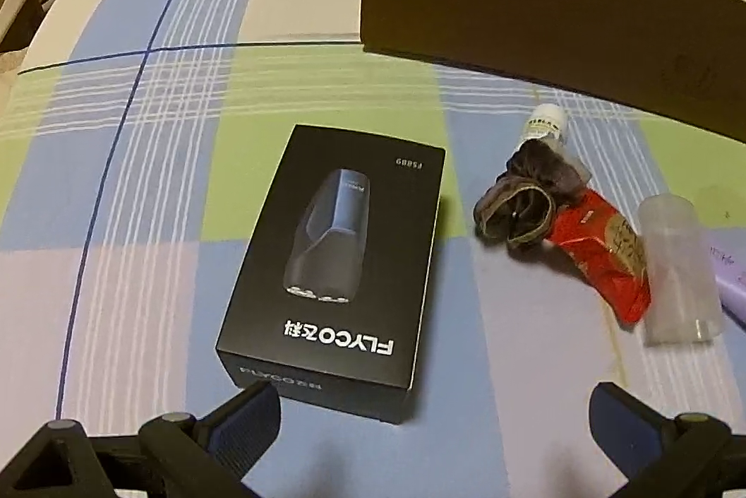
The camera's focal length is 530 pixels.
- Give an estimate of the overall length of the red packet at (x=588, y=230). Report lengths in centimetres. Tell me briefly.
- Measured along its longest side, the red packet at (x=588, y=230) is about 6.8 centimetres.
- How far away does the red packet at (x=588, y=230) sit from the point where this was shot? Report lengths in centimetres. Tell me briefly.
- The camera sees the red packet at (x=588, y=230) at a depth of 26.4 centimetres.
